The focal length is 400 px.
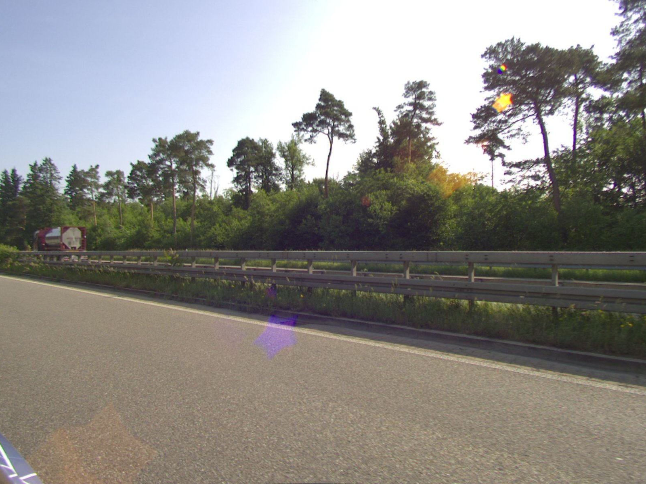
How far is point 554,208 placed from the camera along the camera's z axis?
117 feet

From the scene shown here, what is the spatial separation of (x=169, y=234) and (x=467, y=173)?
164 ft

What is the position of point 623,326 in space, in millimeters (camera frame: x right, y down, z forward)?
(4053, 1115, 5529)

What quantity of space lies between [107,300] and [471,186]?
3540 cm

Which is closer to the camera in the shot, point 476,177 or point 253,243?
point 476,177

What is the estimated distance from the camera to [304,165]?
229ft

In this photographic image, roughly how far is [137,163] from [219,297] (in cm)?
7745

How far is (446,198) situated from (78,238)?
3798 cm

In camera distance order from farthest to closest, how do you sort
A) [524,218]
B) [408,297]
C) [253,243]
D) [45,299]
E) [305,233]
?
[253,243], [305,233], [524,218], [45,299], [408,297]

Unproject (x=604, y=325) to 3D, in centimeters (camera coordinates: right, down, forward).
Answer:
(379, 110, 552)

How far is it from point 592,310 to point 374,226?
31.0 metres

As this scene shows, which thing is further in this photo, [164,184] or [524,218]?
[164,184]

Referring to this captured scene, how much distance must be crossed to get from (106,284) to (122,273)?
98 centimetres

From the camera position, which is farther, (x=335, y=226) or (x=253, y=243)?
(x=253, y=243)

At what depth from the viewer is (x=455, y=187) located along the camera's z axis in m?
39.9

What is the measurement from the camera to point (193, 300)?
35.9ft

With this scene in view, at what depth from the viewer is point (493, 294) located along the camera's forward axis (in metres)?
6.69

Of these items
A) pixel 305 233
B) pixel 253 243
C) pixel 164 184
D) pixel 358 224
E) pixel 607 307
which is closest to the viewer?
pixel 607 307

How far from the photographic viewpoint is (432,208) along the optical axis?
35.5 metres

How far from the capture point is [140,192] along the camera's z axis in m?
74.8

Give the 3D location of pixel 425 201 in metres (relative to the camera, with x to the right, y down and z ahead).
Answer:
(9.14, -3.54, 36.21)

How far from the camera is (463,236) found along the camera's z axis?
107 feet

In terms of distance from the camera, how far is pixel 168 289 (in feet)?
40.0
